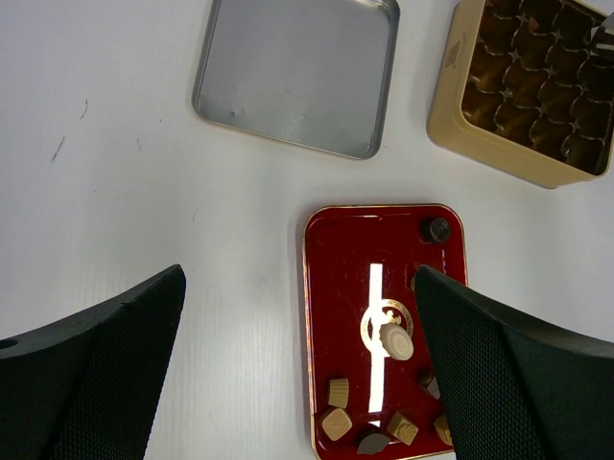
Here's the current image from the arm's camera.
Which is further off, the spot at pixel (162, 313) or the spot at pixel (175, 237)?
the spot at pixel (175, 237)
Which is further off, the spot at pixel (192, 98) or the spot at pixel (494, 406)?
the spot at pixel (192, 98)
Which is further off, the spot at pixel (243, 441) or the spot at pixel (64, 338)?
the spot at pixel (243, 441)
Compute the depth of the spot at pixel (244, 239) in camera coordinates. In centimetres, please. No need to be exact.
35 cm
What is the direct line distance between the spot at pixel (162, 313) and the spot at pixel (192, 98) (centimetres)? No need to be exact.
27 cm
